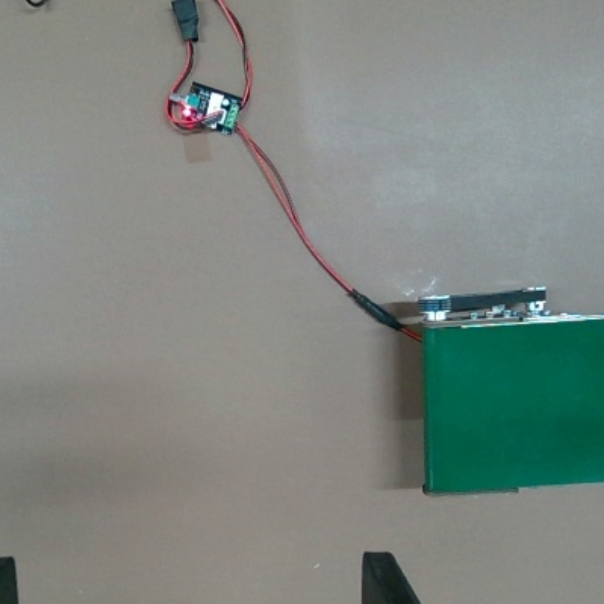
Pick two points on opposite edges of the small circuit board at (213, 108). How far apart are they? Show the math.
Real size ≈ 5.0 cm
Opposite edges: (184, 99), (236, 116)
Size in pixels = √((236 - 184)² + (116 - 99)²) = 55 px
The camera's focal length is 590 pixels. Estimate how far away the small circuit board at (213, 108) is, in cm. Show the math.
Depth = focal length × real size / size in pixels = 590 × 5.0 / 55 = 53.6 cm
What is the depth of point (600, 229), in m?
0.554
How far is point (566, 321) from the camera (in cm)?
49.8
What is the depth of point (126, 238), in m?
0.565
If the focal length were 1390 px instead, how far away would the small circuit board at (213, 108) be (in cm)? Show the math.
Depth = focal length × real size / size in pixels = 1390 × 5.0 / 55 = 126.4 cm
